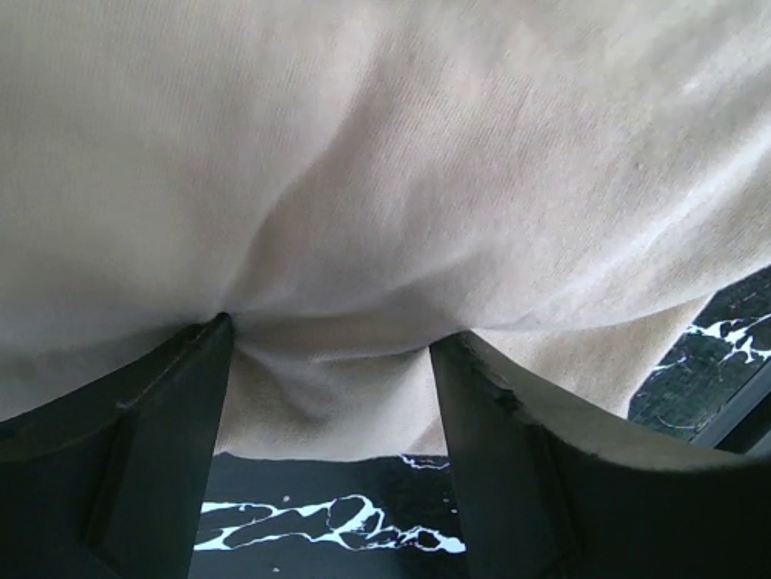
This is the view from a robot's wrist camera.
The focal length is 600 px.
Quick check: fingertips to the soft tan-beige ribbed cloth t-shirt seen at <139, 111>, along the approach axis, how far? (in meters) 0.010 meters
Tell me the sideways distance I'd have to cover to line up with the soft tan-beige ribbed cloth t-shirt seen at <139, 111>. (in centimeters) left: 3.4 centimeters
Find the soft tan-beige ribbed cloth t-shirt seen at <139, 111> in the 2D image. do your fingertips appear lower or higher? lower
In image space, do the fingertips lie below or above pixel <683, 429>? above
